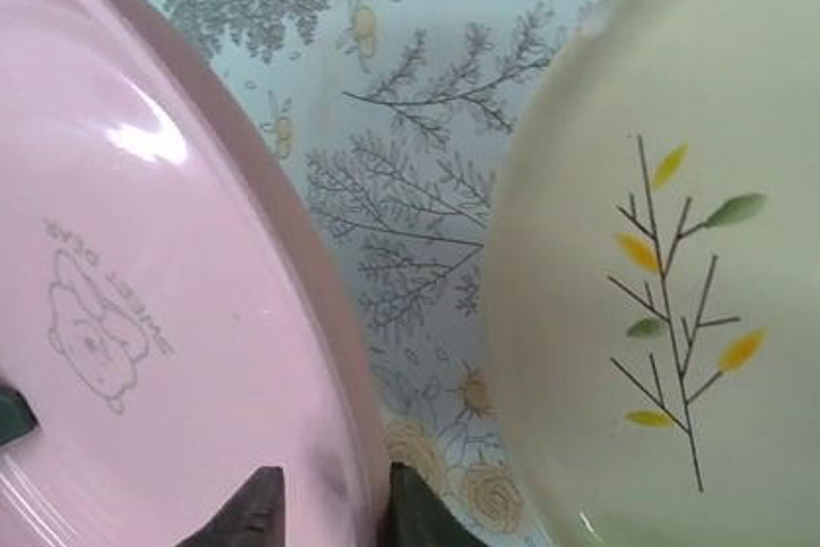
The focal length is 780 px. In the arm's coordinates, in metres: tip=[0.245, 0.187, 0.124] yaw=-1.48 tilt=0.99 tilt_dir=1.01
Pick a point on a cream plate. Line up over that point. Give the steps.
Cream plate: at (728, 256)
Where the gripper would land: (335, 481)
Offset right in the image ≈ 0.022 m
Offset up in the image ≈ 0.035 m
Image right, in the arm's axes = (cos(yaw), sin(yaw)) = (cos(-1.48), sin(-1.48)) = (0.091, -0.996)
Image up, in the arm's axes = (-sin(yaw), cos(yaw)) = (0.996, 0.091)
Move = offset right × image right + offset up × image up = 0.022 × (0.091, -0.996) + 0.035 × (0.996, 0.091) = (0.037, -0.019) m
Goal = tip + move = (0.245, 0.187) + (0.037, -0.019) = (0.282, 0.168) m
Length of the move = √(0.037² + (-0.019)²) = 0.042 m
Lined up before moving (within 0.02 m)? 0.042 ≥ 0.02, so no
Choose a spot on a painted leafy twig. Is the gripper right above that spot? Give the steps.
Painted leafy twig: at (667, 382)
Where the gripper would land: (335, 481)
Offset right in the image ≈ 0.011 m
Offset up in the image ≈ 0.000 m
Image right, in the arm's axes = (cos(yaw), sin(yaw)) = (cos(-1.48), sin(-1.48)) = (0.091, -0.996)
Image up, in the arm's axes = (-sin(yaw), cos(yaw)) = (0.996, 0.091)
Move = offset right × image right + offset up × image up = 0.011 × (0.091, -0.996) + 0.000 × (0.996, 0.091) = (0.001, -0.011) m
Goal = tip + move = (0.245, 0.187) + (0.001, -0.011) = (0.246, 0.176) m
Length of the move = √(0.001² + (-0.011)²) = 0.011 m
Lined up (within 0.02 m)? 0.011 < 0.02, so yes
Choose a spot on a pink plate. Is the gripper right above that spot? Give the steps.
Pink plate: at (42, 205)
Where the gripper would land: (335, 481)
Offset right in the image ≈ -0.077 m
Offset up in the image ≈ 0.047 m
Image right, in the arm's axes = (cos(yaw), sin(yaw)) = (cos(-1.48), sin(-1.48)) = (0.091, -0.996)
Image up, in the arm's axes = (-sin(yaw), cos(yaw)) = (0.996, 0.091)
Move = offset right × image right + offset up × image up = -0.077 × (0.091, -0.996) + 0.047 × (0.996, 0.091) = (0.040, 0.081) m
Goal = tip + move = (0.245, 0.187) + (0.040, 0.081) = (0.285, 0.268) m
Length of the move = √(0.040² + 0.081²) = 0.090 m
Lined up (within 0.02 m)? 0.090 ≥ 0.02, so no
